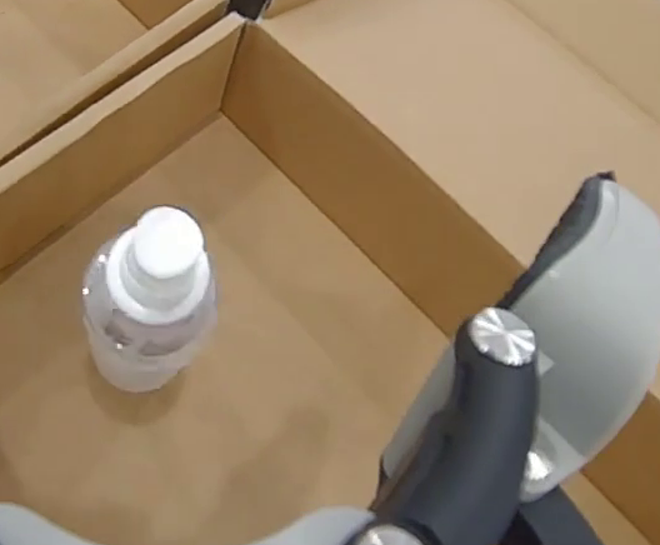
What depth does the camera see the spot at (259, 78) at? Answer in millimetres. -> 251 mm
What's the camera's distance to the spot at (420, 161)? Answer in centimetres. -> 23.5 cm
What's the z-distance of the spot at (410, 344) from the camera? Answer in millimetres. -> 285 mm
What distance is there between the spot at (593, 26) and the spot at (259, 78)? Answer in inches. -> 9.0 in
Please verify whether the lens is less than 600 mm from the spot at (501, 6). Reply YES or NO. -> YES
